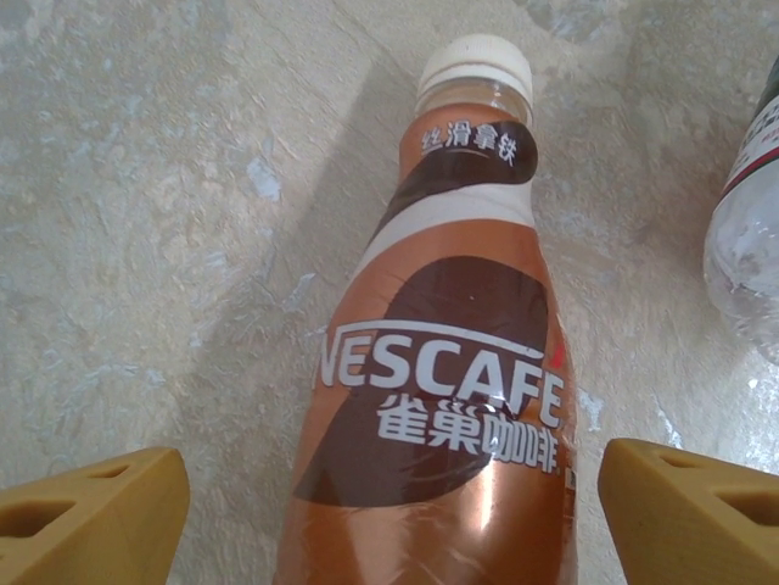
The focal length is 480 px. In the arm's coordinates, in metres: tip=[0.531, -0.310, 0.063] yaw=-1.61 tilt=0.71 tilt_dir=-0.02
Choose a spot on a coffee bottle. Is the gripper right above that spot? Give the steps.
Coffee bottle: at (446, 366)
Spot straight below the gripper: (388, 462)
Error right in the image ≈ 0.010 m
Error up in the image ≈ 0.017 m
Image right, in the arm's axes = (cos(yaw), sin(yaw)) = (cos(-1.61), sin(-1.61)) = (-0.039, -0.999)
Image up, in the arm's axes = (-sin(yaw), cos(yaw)) = (0.999, -0.039)
Move = error right × image right + error up × image up = 0.010 × (-0.039, -0.999) + 0.017 × (0.999, -0.039) = (0.017, -0.011) m
Goal = tip + move = (0.531, -0.310) + (0.017, -0.011) = (0.548, -0.321) m
Distance to move = √(0.017² + (-0.011)²) = 0.02025 m
Lined up (within 0.02 m)? 0.02025 ≥ 0.02, so no
